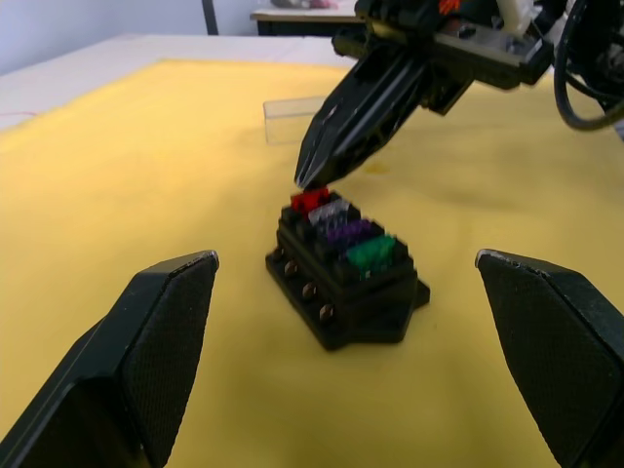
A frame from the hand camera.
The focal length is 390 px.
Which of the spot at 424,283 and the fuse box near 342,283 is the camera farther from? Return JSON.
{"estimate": "spot at 424,283"}
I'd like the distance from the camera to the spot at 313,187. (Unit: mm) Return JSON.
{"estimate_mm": 180}
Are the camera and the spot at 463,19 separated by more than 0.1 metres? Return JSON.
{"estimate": true}
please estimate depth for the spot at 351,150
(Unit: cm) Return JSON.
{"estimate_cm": 16.6}
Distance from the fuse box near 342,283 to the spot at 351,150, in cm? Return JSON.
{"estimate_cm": 5.9}
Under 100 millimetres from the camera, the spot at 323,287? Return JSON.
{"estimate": false}
